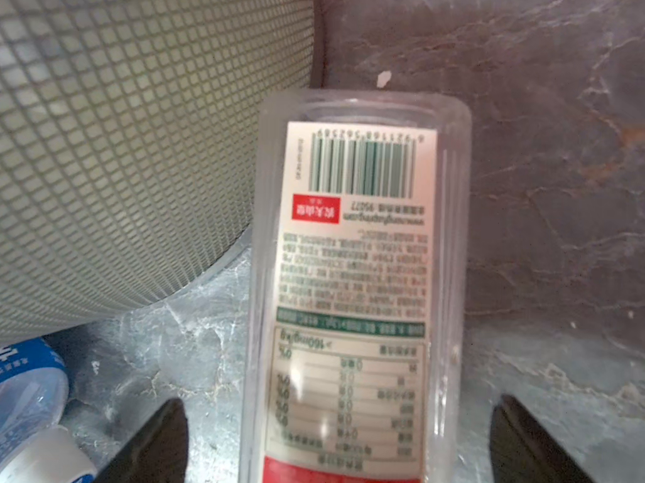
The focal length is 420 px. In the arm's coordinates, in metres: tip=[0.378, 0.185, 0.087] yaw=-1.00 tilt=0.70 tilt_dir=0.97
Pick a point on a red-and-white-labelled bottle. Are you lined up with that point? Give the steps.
Red-and-white-labelled bottle: pixel (358, 274)
Going straight down, the gripper lands at: (340, 410)
Gap right in the image ~ 0.006 m
Gap up in the image ~ 0.031 m
Image right, in the arm's axes = (cos(yaw), sin(yaw)) = (cos(-1.00), sin(-1.00)) = (0.540, -0.841)
Image up, in the arm's axes = (-sin(yaw), cos(yaw)) = (0.841, 0.540)
Move = gap right * image right + gap up * image up = 0.006 * (0.540, -0.841) + 0.031 * (0.841, 0.540) = (0.029, 0.012) m
New position = tip + move = (0.378, 0.185) + (0.029, 0.012) = (0.407, 0.197) m
Distance to move = sqrt(0.029**2 + 0.012**2) = 0.031 m
Lined up (within 0.02 m)? 0.031 >= 0.02, so no
